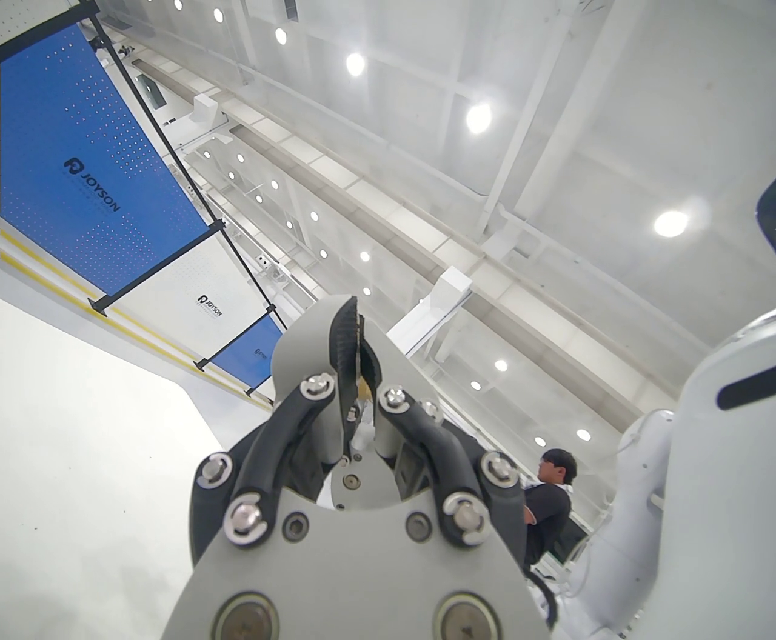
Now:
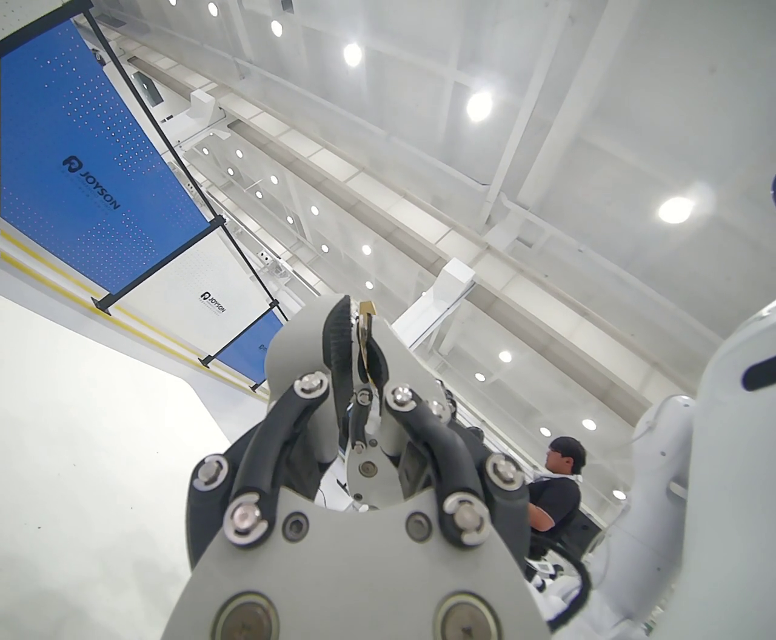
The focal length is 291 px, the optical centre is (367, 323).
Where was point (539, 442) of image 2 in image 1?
[533, 452]
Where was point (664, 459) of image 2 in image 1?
[646, 471]
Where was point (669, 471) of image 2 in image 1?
[651, 483]
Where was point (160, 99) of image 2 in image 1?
[163, 102]
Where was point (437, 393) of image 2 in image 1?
moved
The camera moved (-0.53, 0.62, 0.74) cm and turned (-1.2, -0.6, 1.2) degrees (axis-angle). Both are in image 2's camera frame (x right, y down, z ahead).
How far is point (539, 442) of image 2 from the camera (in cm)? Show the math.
Match in image 1: (533, 452)
Lens distortion: small
Without the rotation = (533, 452) rotated by (1.2, 0.6, -1.2) degrees = (538, 442)
Shift in x = 538 - 539 = -1 px, too small to triangulate
Depth: about 643.9 cm
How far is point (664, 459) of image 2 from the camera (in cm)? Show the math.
Match in image 1: (646, 471)
Lens distortion: too large to triangulate
Depth: about 39.0 cm
